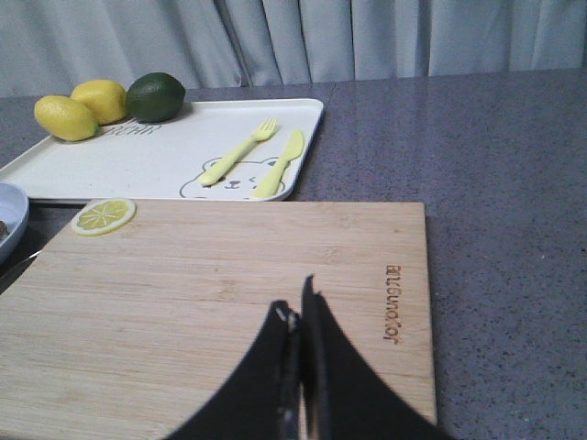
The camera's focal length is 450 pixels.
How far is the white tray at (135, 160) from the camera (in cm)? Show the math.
Physical size ≈ 37.3 cm
Opposite edges: (23, 153), (307, 149)
Apparent size = √((307 - 23)² + (153 - 149)²) = 284 px
Distance = focal length × physical size / apparent size = 450 × 37.3 / 284 = 59.1 cm
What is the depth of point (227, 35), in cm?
71.2
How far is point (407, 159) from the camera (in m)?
0.49
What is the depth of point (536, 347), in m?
0.28
